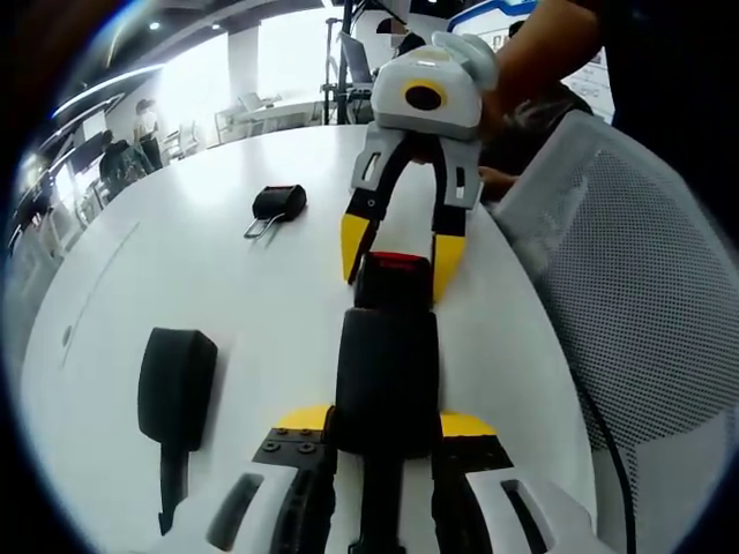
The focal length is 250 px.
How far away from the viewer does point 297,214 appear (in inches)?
9.35

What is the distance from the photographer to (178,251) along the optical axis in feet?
0.67

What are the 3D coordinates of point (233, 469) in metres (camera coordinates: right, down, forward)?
(-0.083, 0.098, 0.093)

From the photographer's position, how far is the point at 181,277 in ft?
0.59

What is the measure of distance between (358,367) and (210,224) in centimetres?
26.0

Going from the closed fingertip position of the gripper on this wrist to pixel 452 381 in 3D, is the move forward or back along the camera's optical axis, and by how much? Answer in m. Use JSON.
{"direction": "forward", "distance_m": 0.021}

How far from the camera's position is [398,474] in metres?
0.09

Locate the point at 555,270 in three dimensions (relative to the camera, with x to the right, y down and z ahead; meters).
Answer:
(0.165, -0.023, 0.189)

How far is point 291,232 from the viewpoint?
219 millimetres

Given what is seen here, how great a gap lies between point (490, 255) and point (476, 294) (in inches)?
2.17

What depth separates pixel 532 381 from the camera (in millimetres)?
135

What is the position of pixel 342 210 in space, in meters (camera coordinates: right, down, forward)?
(-0.042, -0.089, 0.245)

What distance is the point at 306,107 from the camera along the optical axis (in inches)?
54.64

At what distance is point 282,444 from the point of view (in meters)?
0.07

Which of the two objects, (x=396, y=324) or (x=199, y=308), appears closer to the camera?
(x=396, y=324)

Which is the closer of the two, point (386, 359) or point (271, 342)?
point (386, 359)

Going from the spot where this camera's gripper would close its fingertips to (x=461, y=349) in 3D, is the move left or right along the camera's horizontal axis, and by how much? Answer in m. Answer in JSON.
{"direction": "right", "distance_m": 0.048}

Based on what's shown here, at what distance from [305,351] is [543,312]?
7.30 inches

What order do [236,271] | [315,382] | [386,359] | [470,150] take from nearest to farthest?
[386,359] → [315,382] → [470,150] → [236,271]

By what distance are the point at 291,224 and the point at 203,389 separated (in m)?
0.17

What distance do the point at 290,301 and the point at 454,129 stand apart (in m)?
0.17

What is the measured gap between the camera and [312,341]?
14.9cm

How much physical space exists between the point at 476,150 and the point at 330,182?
0.20m

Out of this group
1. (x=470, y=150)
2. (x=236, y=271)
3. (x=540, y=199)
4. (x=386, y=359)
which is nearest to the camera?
(x=386, y=359)

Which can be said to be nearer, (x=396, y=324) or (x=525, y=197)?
(x=396, y=324)

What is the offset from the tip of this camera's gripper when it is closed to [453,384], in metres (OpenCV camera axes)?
(0.039, -0.005, 0.020)

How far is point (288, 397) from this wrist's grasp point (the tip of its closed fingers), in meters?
0.06
